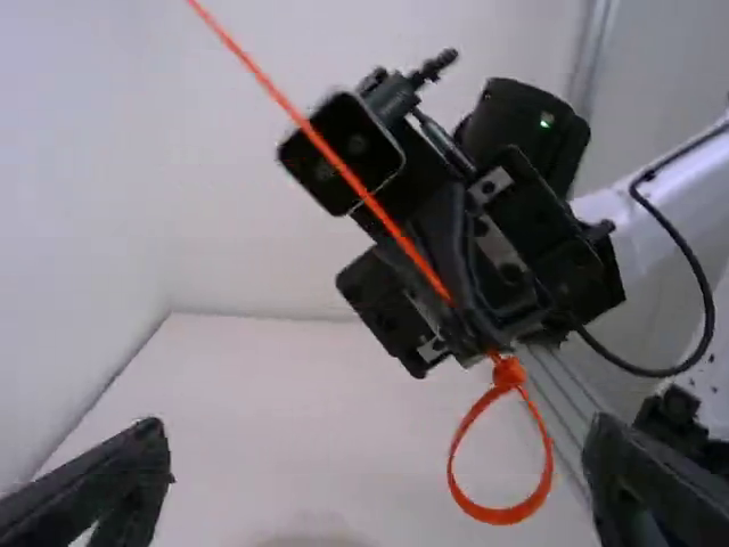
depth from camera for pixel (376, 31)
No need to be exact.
About 803 millimeters.
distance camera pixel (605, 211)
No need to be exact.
About 304 millimeters.
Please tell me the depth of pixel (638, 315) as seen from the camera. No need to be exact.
About 1040 millimeters.
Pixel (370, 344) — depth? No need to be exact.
About 905 millimeters.
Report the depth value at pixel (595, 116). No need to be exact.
About 819 millimeters.
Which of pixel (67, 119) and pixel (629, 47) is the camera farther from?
Pixel (629, 47).
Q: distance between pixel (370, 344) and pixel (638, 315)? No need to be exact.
About 645 millimeters.
